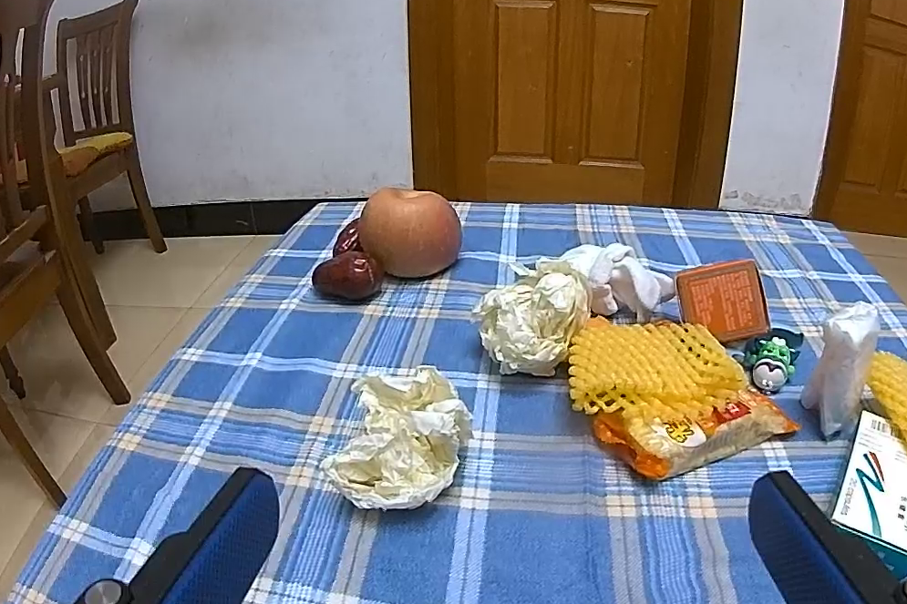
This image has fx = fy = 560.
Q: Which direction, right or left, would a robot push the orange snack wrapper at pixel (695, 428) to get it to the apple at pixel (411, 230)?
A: left
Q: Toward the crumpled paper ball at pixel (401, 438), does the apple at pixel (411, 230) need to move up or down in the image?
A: down
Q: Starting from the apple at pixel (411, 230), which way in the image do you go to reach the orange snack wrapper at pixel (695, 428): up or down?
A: down
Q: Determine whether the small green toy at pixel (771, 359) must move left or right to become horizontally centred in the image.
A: left
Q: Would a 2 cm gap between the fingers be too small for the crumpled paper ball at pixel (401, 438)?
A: yes
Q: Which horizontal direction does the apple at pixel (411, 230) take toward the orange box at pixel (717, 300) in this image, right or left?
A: right
